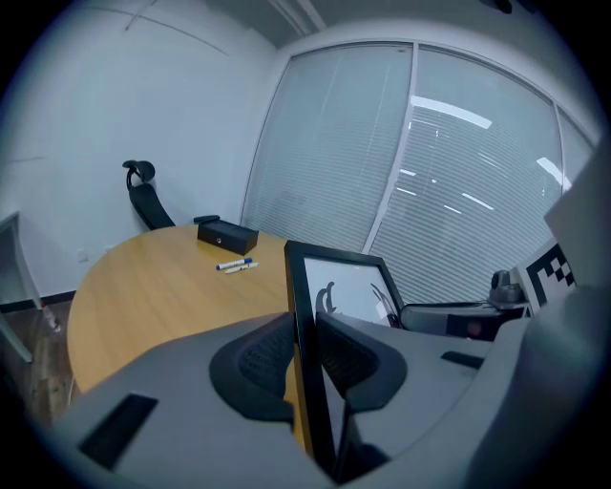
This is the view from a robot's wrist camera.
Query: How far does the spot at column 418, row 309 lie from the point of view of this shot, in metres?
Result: 0.120
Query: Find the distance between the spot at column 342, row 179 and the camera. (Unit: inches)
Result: 33.8
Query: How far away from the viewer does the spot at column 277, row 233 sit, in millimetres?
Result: 1181
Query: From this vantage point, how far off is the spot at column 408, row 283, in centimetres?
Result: 70.6
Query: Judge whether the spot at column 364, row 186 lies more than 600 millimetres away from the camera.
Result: Yes.
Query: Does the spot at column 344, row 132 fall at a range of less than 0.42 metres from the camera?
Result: No.
